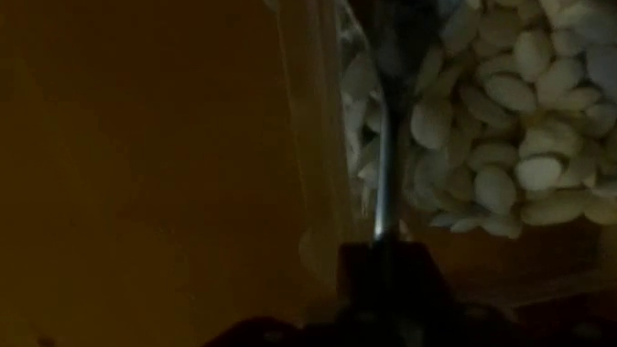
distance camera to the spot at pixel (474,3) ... 0.214 m
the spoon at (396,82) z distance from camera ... 0.150 m
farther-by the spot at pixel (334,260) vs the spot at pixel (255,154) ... 0.058 m
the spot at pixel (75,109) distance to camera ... 0.244 m
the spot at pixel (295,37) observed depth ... 0.244 m
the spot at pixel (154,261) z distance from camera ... 0.306 m
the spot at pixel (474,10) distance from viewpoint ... 0.216 m
